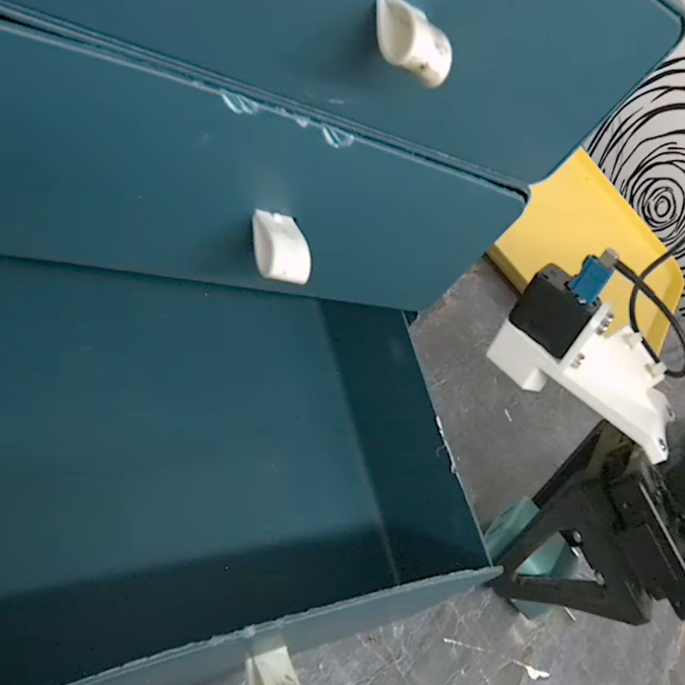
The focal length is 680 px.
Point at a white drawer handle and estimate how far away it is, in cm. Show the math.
Position in the image: (412, 42)
Endpoints: (376, 19), (451, 65)
Size in pixels = sqrt((451 - 376)^2 + (65 - 19)^2) = 88 px
Physical size ≈ 2.1 cm
Depth = focal length * physical size / size in pixels = 680 * 2.1 / 88 = 16.2 cm
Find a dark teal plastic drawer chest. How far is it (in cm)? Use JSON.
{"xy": [182, 473], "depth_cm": 28.0}
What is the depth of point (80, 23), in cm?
14.7
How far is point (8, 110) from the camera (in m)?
0.158
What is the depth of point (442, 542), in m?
0.300
